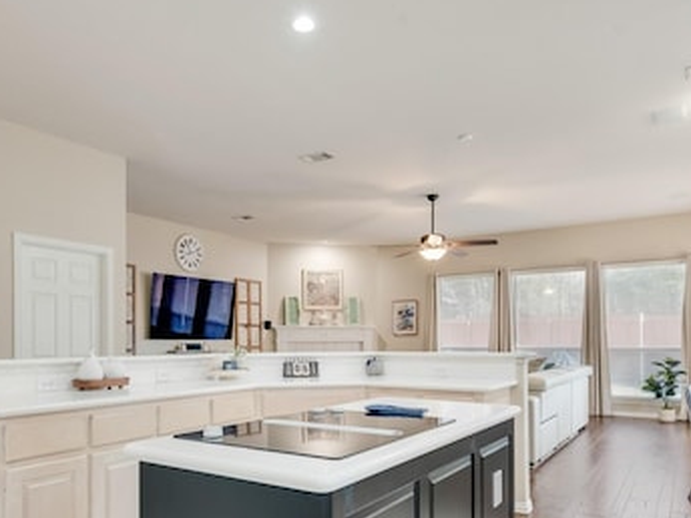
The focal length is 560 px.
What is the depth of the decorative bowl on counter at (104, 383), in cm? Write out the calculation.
Edges: (71, 385), (129, 382)
True size ≈ 33.0 cm
Size in pixels = sqrt((129 - 71)^2 + (385 - 382)^2) = 58 px
Depth = focal length * true size / size in pixels = 560 * 33.0 / 58 = 318.6 cm
